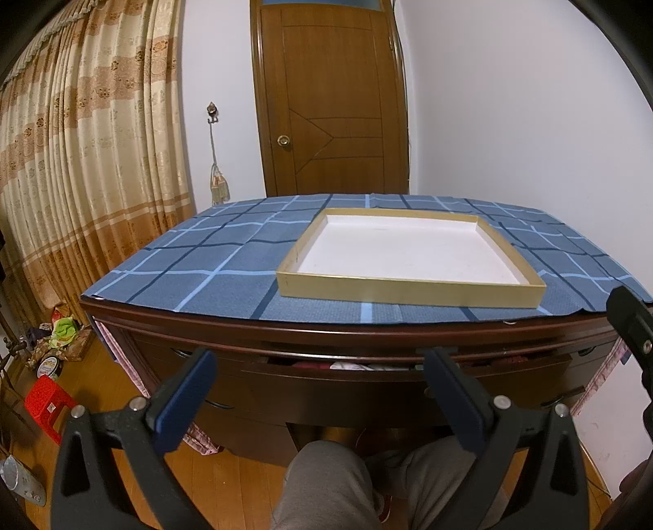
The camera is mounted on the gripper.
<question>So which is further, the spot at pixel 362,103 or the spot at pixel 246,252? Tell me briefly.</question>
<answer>The spot at pixel 362,103.</answer>
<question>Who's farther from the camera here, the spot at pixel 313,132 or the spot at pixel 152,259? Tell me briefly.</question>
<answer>The spot at pixel 313,132, I'd say.</answer>
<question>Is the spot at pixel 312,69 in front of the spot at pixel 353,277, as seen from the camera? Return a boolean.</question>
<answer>false</answer>
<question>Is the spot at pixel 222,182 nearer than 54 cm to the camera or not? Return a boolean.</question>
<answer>false</answer>
